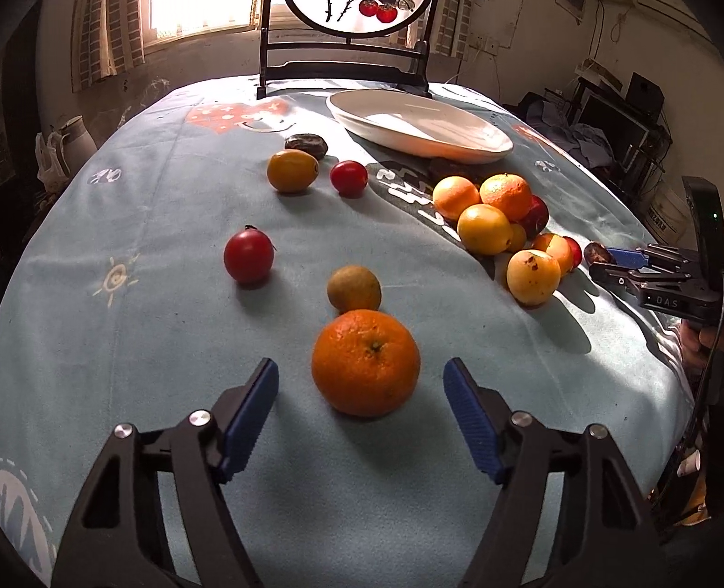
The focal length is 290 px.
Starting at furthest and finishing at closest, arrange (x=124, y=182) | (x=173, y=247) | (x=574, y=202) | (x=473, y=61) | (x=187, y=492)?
(x=473, y=61) → (x=574, y=202) → (x=124, y=182) → (x=173, y=247) → (x=187, y=492)

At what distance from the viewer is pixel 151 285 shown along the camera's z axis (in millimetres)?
147

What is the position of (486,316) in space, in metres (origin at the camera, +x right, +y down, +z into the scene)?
(0.078, 0.014, 0.167)

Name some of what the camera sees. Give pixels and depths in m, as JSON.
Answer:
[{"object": "yellow fruit", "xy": [292, 170], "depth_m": 0.205}, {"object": "big orange", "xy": [365, 363], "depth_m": 0.102}, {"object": "small brown-green fruit", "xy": [354, 288], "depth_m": 0.143}]

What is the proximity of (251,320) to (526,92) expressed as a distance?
5.707ft

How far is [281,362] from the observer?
0.133 m

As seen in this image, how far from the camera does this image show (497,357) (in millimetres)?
150

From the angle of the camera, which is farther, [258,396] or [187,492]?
[258,396]

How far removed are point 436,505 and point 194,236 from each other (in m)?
0.217

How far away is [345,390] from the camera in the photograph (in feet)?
0.334

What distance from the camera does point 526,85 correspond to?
104.9 cm

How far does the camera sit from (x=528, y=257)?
0.531ft

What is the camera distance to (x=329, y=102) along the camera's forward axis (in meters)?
0.291

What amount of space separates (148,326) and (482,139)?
458 millimetres

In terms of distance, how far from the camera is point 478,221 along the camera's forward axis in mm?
184

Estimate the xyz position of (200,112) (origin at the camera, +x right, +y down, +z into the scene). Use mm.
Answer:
(-241, -269, 313)

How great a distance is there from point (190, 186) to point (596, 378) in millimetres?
358

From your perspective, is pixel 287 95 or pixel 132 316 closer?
pixel 132 316
